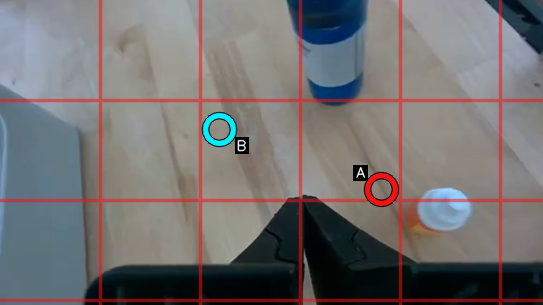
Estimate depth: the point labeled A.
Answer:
About 154 mm.
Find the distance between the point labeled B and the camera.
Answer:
About 195 mm.
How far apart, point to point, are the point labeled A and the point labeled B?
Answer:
About 114 mm.
